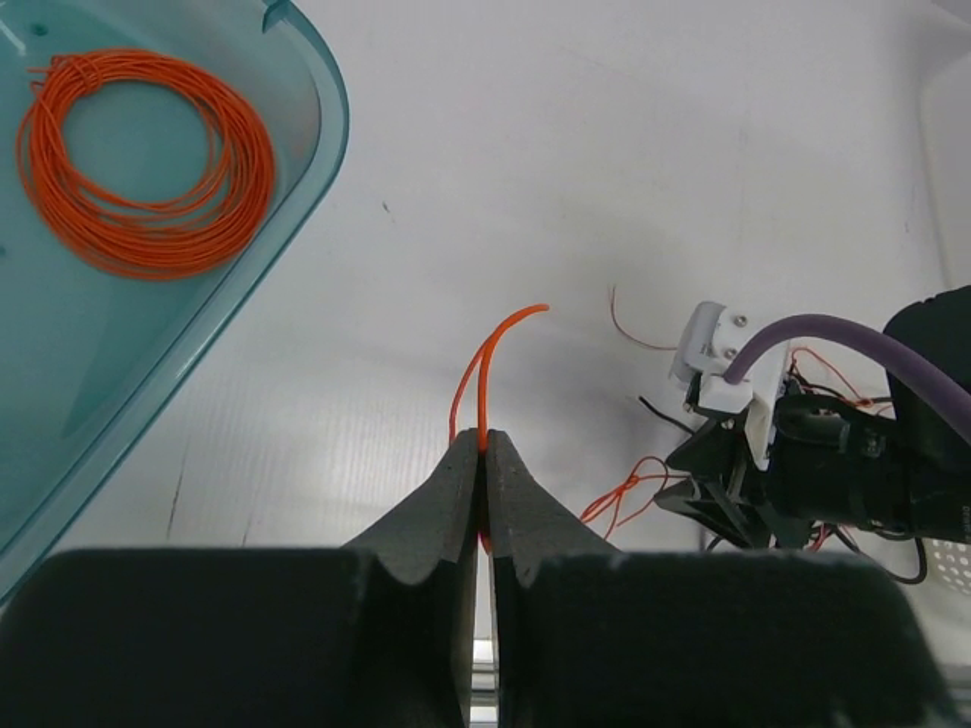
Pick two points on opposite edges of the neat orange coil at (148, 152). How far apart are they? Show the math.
Actual size ~ 13.2 cm
Opposite edges: (113, 271), (176, 59)
Size in pixels = sqrt((176 - 113)**2 + (271 - 59)**2) = 221 px
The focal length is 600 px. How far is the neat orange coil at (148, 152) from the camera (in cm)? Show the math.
Distance from the camera = focal length * actual size / size in pixels = 600 * 13.2 / 221 = 35.8 cm
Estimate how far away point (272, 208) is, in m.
0.37
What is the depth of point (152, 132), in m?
0.35
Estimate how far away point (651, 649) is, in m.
0.03
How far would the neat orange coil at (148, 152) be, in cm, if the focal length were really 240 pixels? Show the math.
Distance from the camera = focal length * actual size / size in pixels = 240 * 13.2 / 221 = 14.3 cm
